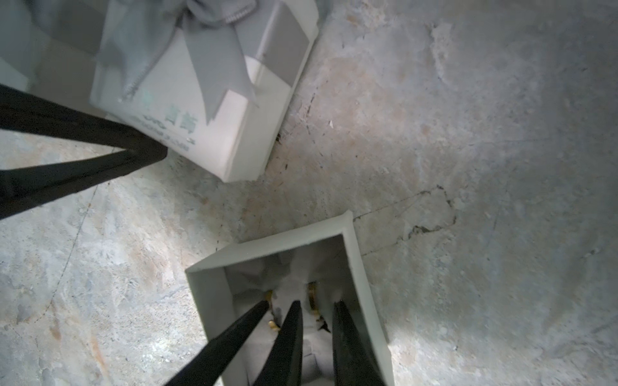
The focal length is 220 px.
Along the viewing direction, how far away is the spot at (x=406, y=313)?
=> about 113 millimetres
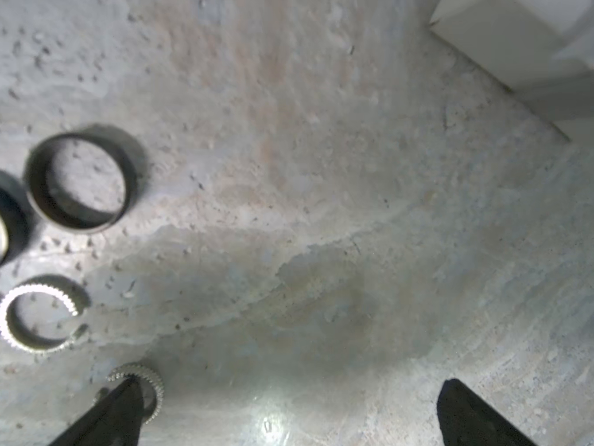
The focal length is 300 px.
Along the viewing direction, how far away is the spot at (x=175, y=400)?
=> about 102 millimetres
